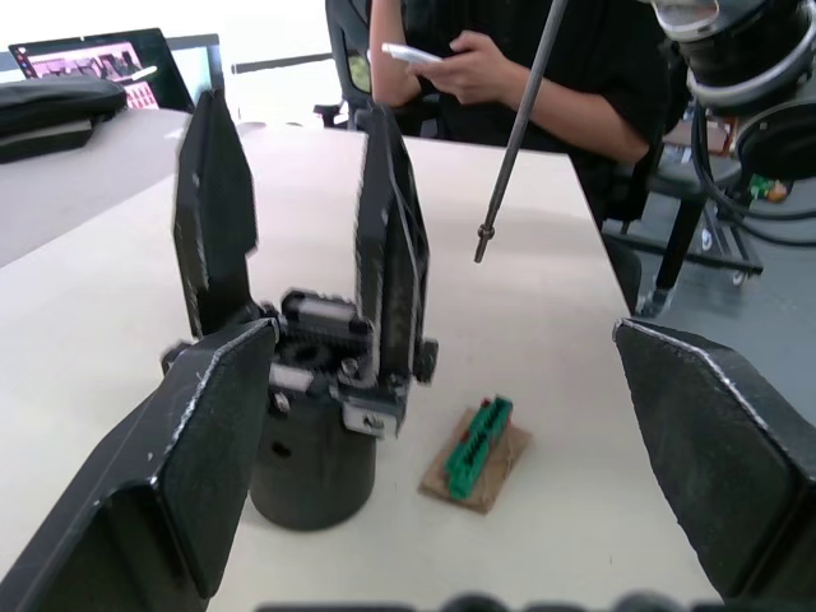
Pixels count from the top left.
The real-world width of the small green connector block near <466, 462> is close to 0.012 m.
